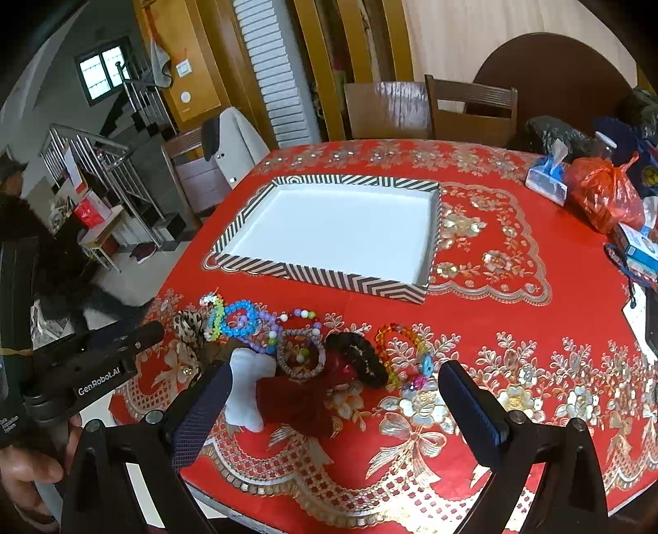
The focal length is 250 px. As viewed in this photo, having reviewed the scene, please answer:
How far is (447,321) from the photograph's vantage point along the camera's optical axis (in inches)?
10.58

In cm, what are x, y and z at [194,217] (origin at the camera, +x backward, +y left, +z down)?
(-105.3, 65.9, -35.7)

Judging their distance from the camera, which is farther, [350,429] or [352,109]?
[352,109]

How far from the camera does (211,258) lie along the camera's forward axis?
1.378 ft

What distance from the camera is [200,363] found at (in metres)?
0.273

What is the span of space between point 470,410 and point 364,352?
177mm

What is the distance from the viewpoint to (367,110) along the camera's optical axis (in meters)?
0.866

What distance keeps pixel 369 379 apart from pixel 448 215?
11.76 inches

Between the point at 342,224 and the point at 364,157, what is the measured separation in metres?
0.277

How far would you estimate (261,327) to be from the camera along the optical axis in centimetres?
31.1

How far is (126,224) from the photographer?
6.225ft

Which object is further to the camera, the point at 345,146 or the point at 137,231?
the point at 137,231

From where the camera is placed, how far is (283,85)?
2.816 ft

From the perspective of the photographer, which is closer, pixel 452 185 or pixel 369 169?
pixel 452 185

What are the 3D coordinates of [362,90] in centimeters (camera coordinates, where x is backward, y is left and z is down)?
(-80.0, -12.9, -83.6)

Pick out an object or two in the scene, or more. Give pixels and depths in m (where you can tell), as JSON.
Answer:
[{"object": "dark red scrunchie", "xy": [296, 400], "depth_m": 0.229}, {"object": "rainbow bracelet", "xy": [400, 349]}]

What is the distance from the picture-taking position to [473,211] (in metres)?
0.371

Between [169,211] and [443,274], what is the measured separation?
8.243 ft
